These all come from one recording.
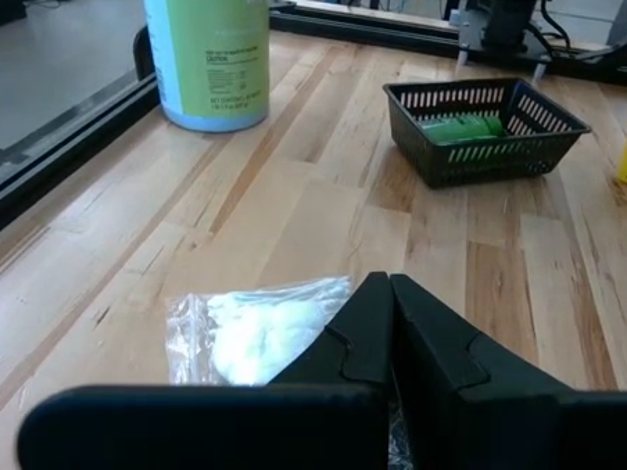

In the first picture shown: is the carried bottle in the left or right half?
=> left
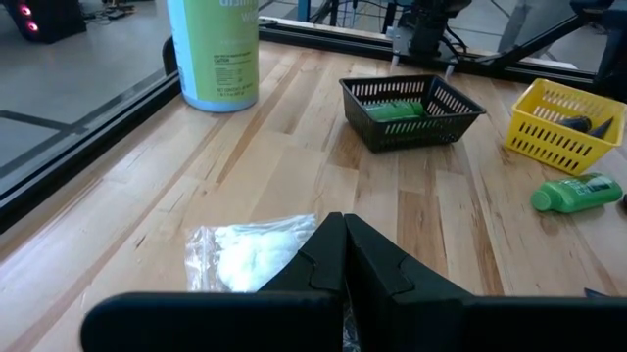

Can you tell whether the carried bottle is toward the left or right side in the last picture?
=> right
